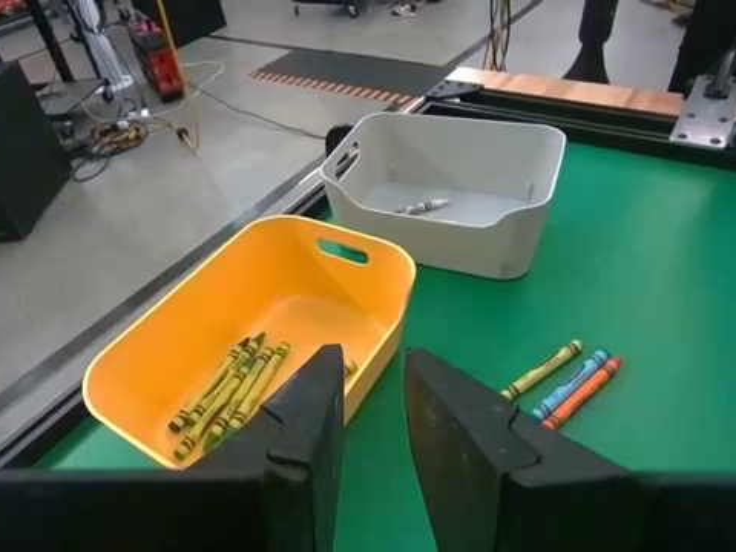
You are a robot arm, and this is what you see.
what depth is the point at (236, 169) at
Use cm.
around 232.5 cm
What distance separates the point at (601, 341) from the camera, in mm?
around 382 mm
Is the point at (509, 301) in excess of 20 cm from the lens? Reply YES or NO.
YES
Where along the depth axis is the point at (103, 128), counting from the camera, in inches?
around 106.9 in
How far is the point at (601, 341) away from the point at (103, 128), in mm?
around 3012 mm
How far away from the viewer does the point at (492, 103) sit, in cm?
around 68.2 cm
